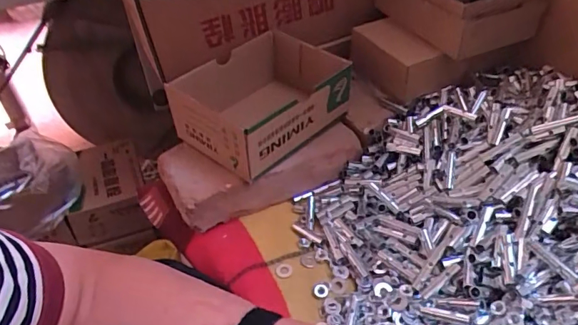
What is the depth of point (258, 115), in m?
0.53
